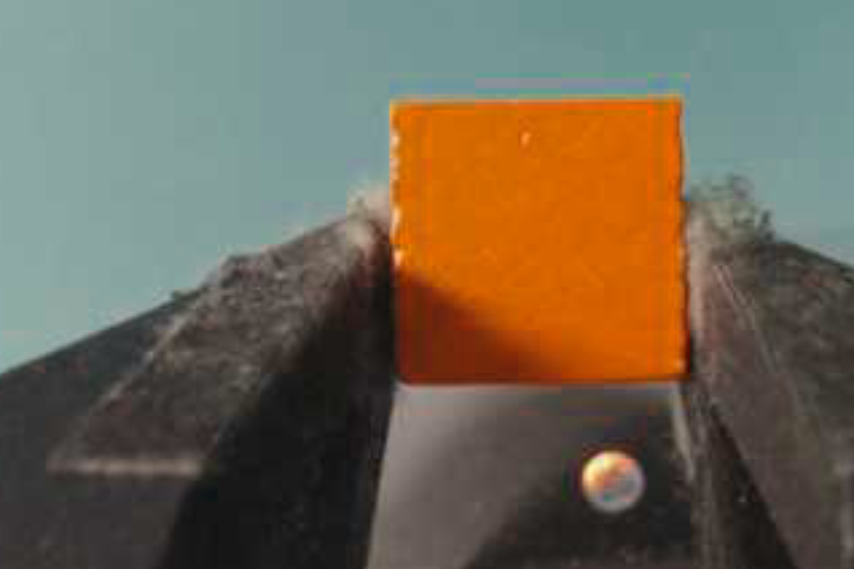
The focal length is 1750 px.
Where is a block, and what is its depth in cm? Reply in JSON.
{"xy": [541, 253], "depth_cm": 15.2}
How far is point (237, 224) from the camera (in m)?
0.325
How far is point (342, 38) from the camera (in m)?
0.324
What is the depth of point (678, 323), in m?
0.151
